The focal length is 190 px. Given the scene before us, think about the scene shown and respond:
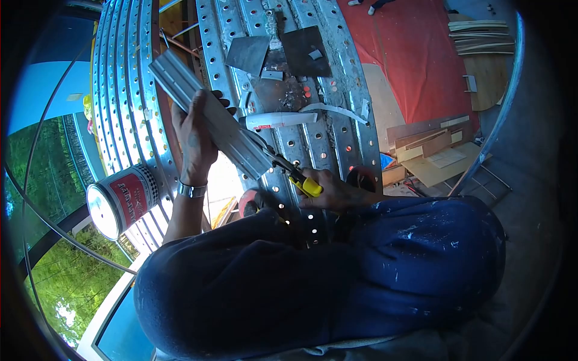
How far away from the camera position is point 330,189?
1.037 feet

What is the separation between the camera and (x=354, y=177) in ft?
1.486

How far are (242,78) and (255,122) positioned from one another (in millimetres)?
128

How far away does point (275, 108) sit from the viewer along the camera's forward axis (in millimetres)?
416

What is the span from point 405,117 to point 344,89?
3.253 meters

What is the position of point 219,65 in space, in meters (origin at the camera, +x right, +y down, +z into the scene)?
(-0.179, -0.289, 0.382)

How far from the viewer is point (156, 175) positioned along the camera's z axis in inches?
18.20

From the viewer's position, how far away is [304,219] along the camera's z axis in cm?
50.7

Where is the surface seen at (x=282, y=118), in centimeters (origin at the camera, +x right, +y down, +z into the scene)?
(-1.7, -13.3, 39.3)

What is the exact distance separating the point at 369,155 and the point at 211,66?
48.1cm

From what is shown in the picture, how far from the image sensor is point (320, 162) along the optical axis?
460 mm

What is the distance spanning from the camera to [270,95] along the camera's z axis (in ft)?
1.331

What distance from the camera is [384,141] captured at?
2.930 metres

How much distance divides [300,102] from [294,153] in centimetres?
12.5

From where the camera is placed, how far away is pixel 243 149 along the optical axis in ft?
0.925

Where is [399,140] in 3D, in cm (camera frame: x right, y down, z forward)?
(201.0, -71.1, 291.3)
